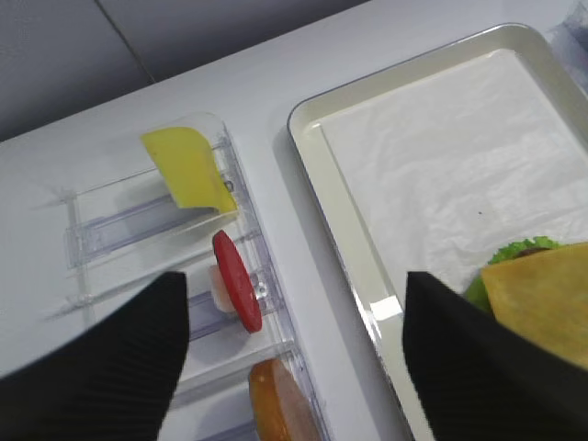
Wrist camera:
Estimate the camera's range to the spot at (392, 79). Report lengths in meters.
approximately 0.440 m

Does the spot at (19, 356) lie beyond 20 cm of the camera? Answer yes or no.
yes

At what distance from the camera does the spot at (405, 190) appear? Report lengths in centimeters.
approximately 40.7 cm

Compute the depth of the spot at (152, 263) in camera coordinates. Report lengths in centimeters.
approximately 42.1 cm

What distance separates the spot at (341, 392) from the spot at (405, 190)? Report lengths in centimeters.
approximately 17.9 cm

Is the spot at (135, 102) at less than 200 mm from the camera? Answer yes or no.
no

